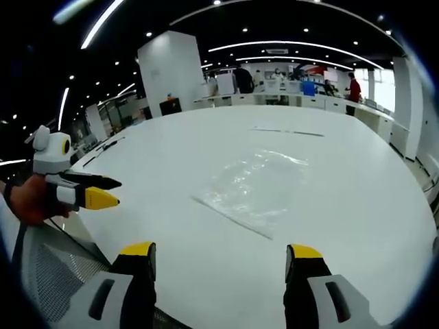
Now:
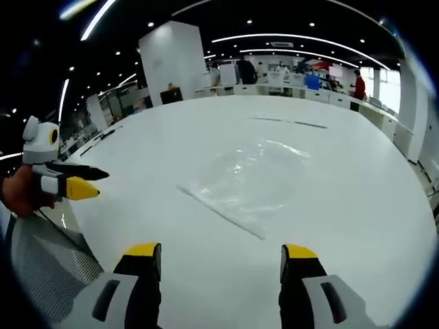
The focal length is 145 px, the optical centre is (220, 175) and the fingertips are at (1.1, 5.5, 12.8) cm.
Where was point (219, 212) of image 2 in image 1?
[231, 218]
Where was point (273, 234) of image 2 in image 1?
[279, 236]
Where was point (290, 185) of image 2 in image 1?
[291, 191]
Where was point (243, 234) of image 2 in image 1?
[253, 236]
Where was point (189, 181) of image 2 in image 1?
[200, 190]
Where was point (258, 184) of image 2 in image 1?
[263, 191]
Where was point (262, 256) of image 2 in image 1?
[270, 255]
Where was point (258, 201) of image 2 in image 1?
[264, 207]
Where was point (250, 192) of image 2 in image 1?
[256, 199]
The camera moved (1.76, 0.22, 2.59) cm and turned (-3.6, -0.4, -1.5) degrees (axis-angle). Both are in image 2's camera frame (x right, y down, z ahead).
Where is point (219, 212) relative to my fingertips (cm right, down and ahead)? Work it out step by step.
Same point in image 1: (231, 218)
Lens distortion: small
Corrected for the turn = (231, 218) rotated by (3.6, 0.4, 1.5) degrees = (231, 209)
Disparity in x = 231 - 219 = 12 px
Pixels from centre = 231 - 220 = 11 px
Depth = (focal length · move right - pixels from centre · move ahead) / disparity = (145 · 1.76 - 11 · 2.59) / 12 = (255.2 - 28.49) / 12 = 226.71 / 12 = 18.9 cm
Right of the camera = (x - centre x) · depth / focal length = (219 - 220) · 18.9 / 145 = -0.1 cm
Down from the camera = (y - centre y) · depth / focal length = (212 - 175) · 18.9 / 145 = 4.8 cm
From the fingertips = (right, down, depth) - fingertips = (-0.1, 4.8, 18.9) - (1.1, 5.5, 12.8) = (-1.2, -0.7, 6.1) cm
Would closing now pinch that exact spot? no
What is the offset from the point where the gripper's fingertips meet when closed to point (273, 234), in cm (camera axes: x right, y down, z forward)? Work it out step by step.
Same point in image 1: (279, 236)
Lens distortion: too large to triangulate
Depth ≈ 15.5 cm
Right of the camera ≈ 6.3 cm
Down from the camera ≈ 7.2 cm
From the fingertips = (right, down, depth) - fingertips = (6.3, 7.2, 15.5) - (1.1, 5.5, 12.8) = (5.2, 1.7, 2.7) cm
Would closing now pinch that exact spot? no
